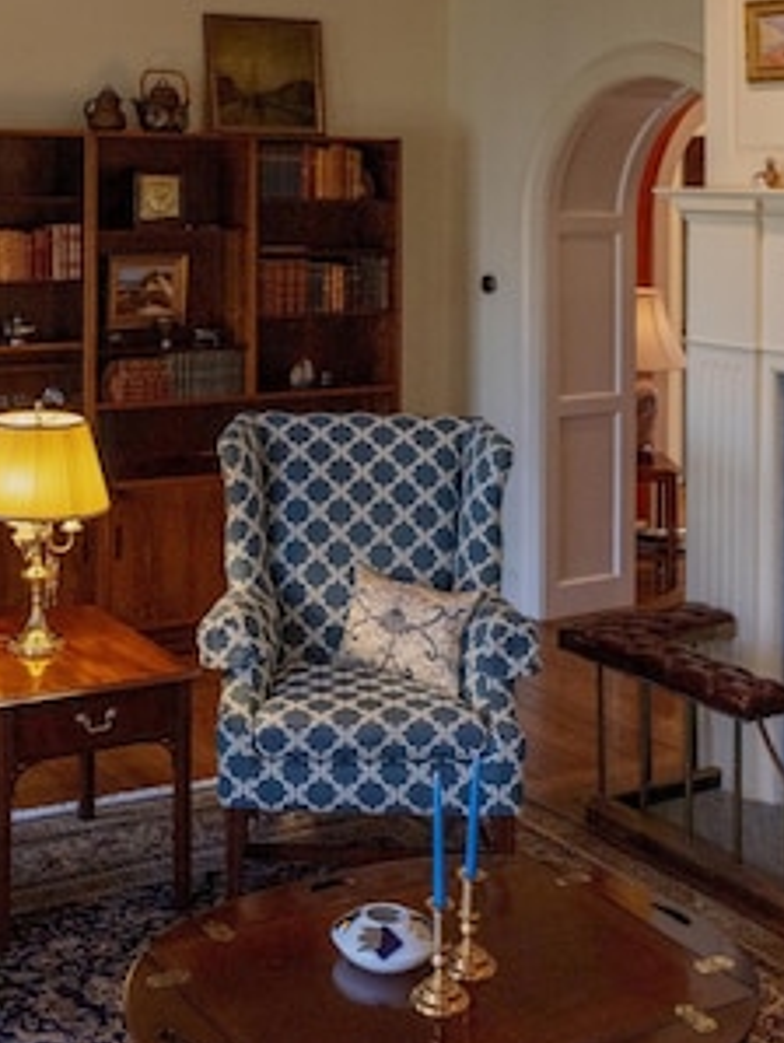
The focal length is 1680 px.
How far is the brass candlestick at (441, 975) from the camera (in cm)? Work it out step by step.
Edges: (431, 908), (460, 1016)
Actual size ≈ 17.6 cm
Size in pixels = √((460 - 431)² + (1016 - 908)²) = 112 px
Depth = focal length × actual size / size in pixels = 1680 × 17.6 / 112 = 264.0 cm
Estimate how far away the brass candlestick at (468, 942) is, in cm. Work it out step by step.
Edges: (458, 871), (484, 982)
Actual size ≈ 18.7 cm
Size in pixels = √((484 - 458)² + (982 - 871)²) = 114 px
Depth = focal length × actual size / size in pixels = 1680 × 18.7 / 114 = 275.6 cm
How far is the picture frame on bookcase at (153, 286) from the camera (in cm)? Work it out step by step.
Edges: (107, 291), (188, 291)
Actual size ≈ 31.0 cm
Size in pixels = 188 - 107 = 81 px
Depth = focal length × actual size / size in pixels = 1680 × 31.0 / 81 = 643.0 cm
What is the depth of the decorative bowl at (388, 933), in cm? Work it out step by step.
Edges: (330, 938), (433, 938)
Actual size ≈ 17.0 cm
Size in pixels = 433 - 330 = 103 px
Depth = focal length × actual size / size in pixels = 1680 × 17.0 / 103 = 277.3 cm
